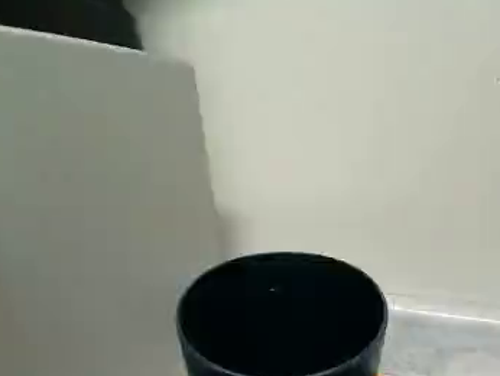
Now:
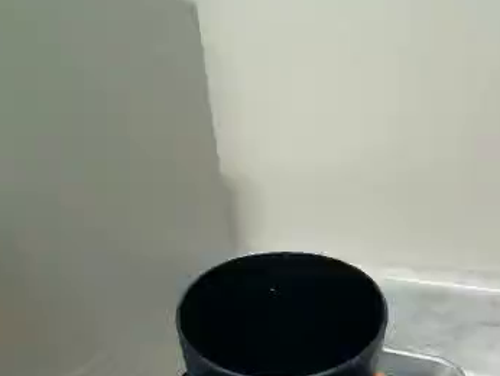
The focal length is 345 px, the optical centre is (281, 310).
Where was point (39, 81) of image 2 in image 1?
[52, 149]
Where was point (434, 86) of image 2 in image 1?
[409, 134]
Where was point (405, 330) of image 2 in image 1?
[389, 354]
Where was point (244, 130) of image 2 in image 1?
[238, 169]
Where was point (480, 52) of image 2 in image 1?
[449, 106]
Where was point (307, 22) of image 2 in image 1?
[293, 75]
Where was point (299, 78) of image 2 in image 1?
[287, 125]
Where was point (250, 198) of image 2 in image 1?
[244, 230]
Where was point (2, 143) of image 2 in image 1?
[19, 206]
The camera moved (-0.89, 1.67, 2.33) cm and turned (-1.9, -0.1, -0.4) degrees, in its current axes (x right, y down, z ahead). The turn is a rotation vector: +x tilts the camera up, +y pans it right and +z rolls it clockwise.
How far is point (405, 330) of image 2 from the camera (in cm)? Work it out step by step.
Match in image 1: (389, 354)
Lens distortion: small
Without the rotation = (389, 354) rotated by (1.9, 0.1, 0.4) degrees = (389, 343)
Parallax in x = 389 − 405 = -16 px
Pixels from centre = 389 − 281 = 108 px
Depth = (focal length × move right − pixels from centre × move ahead) / parallax = (345 × (-0.89) − 108 × 2.33) / (-16) = (-307.05 − 251.64) / (-16) = -558.69 / (-16) = 34.9 cm
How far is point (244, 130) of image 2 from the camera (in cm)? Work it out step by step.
Match in image 1: (238, 169)
Lens distortion: small
Without the rotation = (238, 169) rotated by (1.9, 0.1, 0.4) degrees = (239, 155)
Parallax in y = 155 − 130 = 25 px
Pixels from centre = 155 − 310 = -155 px
Depth = (focal length × move down − pixels from centre × move ahead) / parallax = (345 × 1.67 − (-155) × 2.33) / 25 = (576.15 − (-361.15)) / 25 = 937.3 / 25 = 37.5 cm
